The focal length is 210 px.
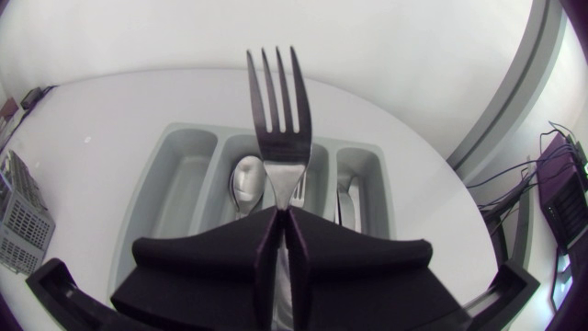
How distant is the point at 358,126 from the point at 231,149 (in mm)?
228

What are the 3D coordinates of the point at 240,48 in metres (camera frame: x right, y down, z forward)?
(-0.105, -0.248, 0.433)

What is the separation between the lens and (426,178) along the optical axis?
0.292m

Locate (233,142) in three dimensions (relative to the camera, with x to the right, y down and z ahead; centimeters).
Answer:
(-6.2, -1.6, 24.7)

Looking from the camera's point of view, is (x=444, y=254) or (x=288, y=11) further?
(x=288, y=11)

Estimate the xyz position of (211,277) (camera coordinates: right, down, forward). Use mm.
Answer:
(-16, 27, 39)

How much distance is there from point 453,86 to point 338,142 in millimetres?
459

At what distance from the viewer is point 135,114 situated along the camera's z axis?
0.348 meters

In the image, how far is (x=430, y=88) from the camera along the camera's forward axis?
0.436 m

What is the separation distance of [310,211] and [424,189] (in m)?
0.198

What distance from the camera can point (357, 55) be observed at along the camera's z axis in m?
0.415

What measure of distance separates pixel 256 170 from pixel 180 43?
411 mm

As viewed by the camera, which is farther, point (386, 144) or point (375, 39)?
point (375, 39)

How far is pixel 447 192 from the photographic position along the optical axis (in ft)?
0.904

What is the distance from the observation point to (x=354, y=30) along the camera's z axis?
371 millimetres

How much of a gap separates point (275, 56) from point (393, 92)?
311 millimetres

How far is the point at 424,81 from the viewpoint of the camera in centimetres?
42.5

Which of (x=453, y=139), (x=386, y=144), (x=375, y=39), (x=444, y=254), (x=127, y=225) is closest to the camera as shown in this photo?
(x=127, y=225)

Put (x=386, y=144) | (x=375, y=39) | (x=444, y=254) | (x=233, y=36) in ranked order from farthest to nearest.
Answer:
(x=233, y=36) → (x=375, y=39) → (x=386, y=144) → (x=444, y=254)

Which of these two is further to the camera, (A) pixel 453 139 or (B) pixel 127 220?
(A) pixel 453 139

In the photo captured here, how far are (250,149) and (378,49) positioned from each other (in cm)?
36.7

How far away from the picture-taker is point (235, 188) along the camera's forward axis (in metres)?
0.244

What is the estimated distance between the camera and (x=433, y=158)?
0.323 metres
